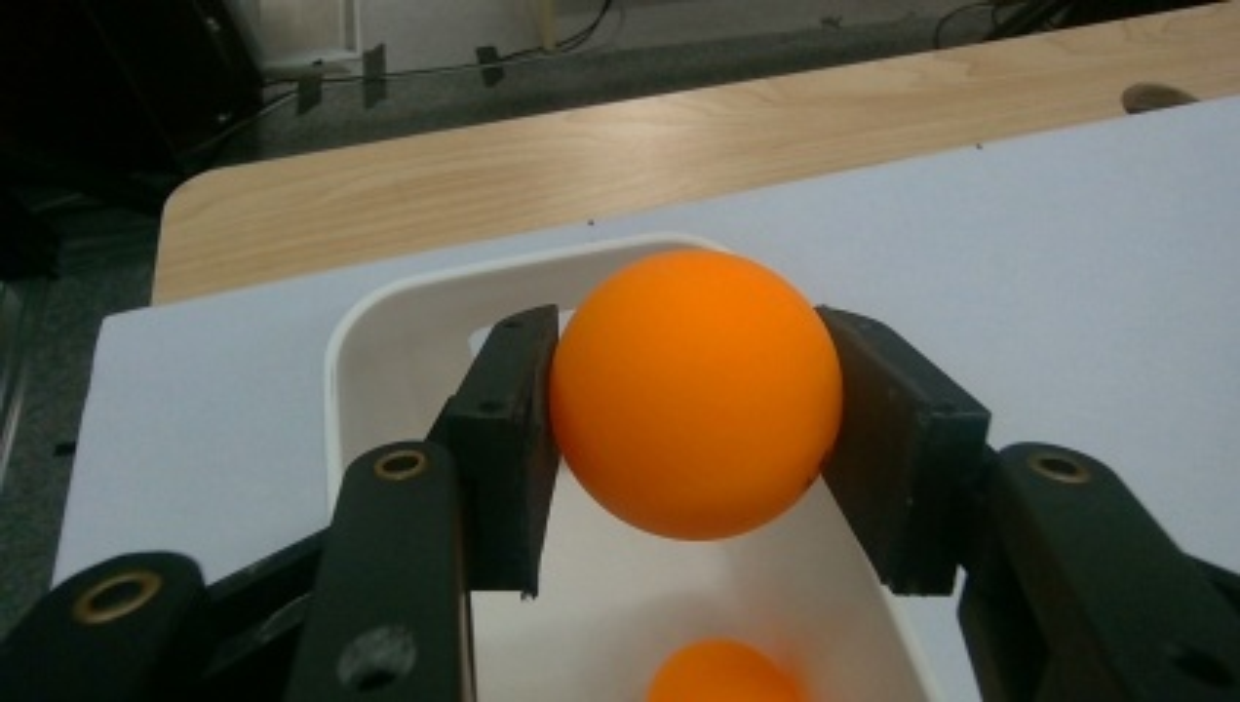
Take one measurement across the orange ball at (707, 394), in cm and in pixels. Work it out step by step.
Actual size ≈ 4.2 cm
Opposite edges: (551, 394), (843, 394)
Size in pixels = 843 - 551 = 292 px
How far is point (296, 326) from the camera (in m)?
0.26
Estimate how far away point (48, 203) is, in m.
1.22
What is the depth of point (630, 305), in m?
0.09
